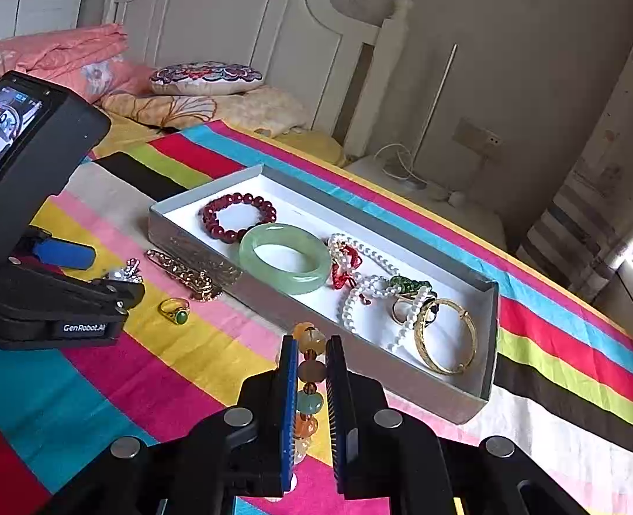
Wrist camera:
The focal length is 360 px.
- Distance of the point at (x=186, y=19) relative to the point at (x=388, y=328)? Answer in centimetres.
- 155.4 centimetres
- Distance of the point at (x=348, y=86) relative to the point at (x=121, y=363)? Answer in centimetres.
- 115.4 centimetres
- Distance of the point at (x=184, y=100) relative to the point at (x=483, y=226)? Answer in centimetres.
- 94.8 centimetres
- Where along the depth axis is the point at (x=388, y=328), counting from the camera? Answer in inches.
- 11.1 inches
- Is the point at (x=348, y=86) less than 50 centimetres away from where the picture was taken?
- nope
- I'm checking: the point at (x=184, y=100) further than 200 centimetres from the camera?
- nope
